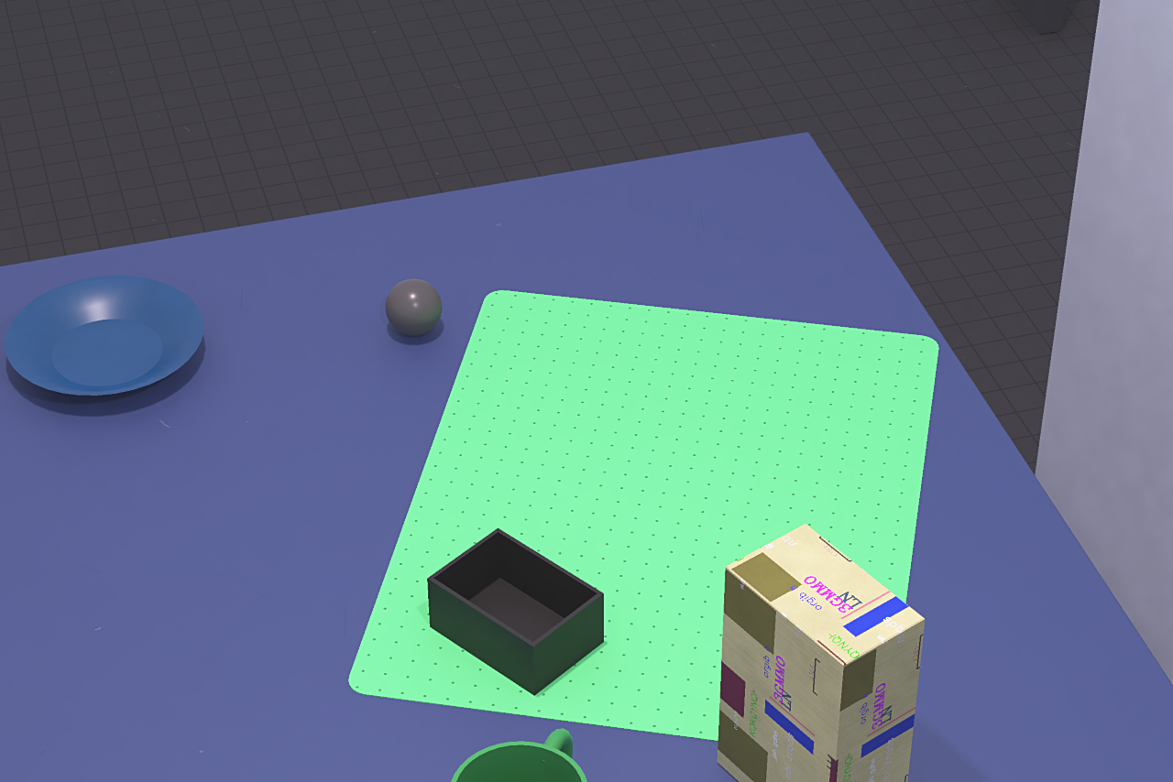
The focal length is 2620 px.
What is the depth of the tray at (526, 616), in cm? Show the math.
Physical size ≈ 10.9 cm
Opposite edges: (446, 564), (585, 655)
Apparent size = √((585 − 446)² + (655 − 564)²) = 166 px
Distance = focal length × physical size / apparent size = 2620 × 10.9 / 166 = 172.0 cm
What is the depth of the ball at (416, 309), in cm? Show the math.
Physical size ≈ 4.1 cm
Opposite edges: (390, 292), (436, 322)
Apparent size = √((436 − 390)² + (322 − 292)²) = 55 px
Distance = focal length × physical size / apparent size = 2620 × 4.1 / 55 = 195.3 cm
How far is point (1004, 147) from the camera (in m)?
3.356
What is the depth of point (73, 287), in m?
1.998
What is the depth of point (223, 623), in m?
1.738
